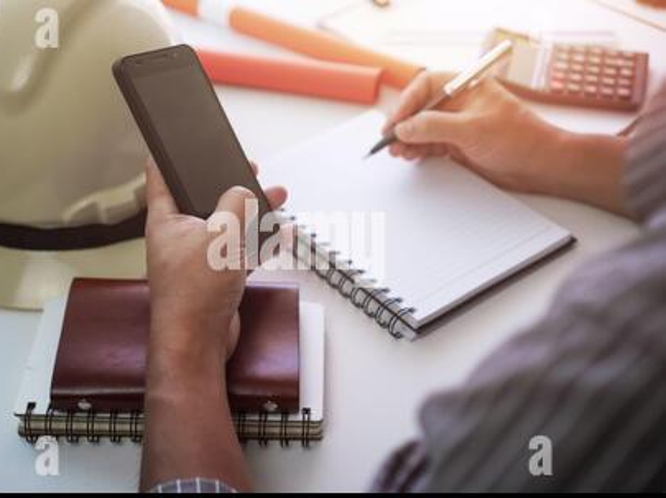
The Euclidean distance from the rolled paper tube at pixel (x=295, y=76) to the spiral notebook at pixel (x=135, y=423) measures 387 mm.
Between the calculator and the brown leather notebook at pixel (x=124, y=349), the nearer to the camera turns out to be the brown leather notebook.
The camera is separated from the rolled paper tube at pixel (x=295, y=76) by 1082 mm.
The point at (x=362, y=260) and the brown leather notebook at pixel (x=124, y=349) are 188 mm apart.
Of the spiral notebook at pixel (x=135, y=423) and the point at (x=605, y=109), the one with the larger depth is the point at (x=605, y=109).
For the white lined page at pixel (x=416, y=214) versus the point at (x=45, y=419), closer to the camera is the point at (x=45, y=419).
